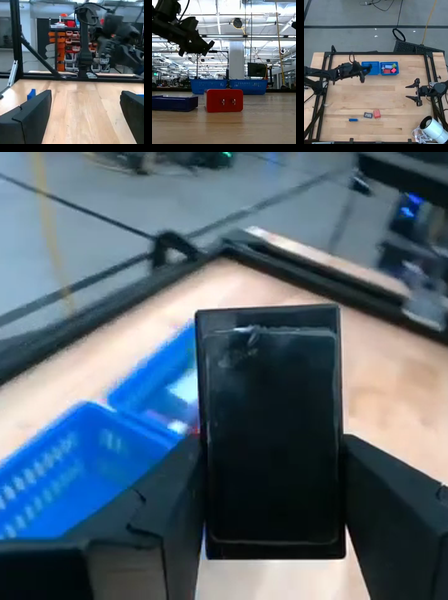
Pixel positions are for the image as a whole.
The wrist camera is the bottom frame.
Roughly how long would you say the flat dark grey rectangular block @ [273, 431] is? Reply in plain English.
Best guess, 6.0 cm.

Let me know the depth of the flat dark grey rectangular block @ [273, 431]. Reply in plain English.
It's 9.6 cm away.

1.5 cm of clearance, enough for the flat dark grey rectangular block @ [273, 431]? True or false?
false

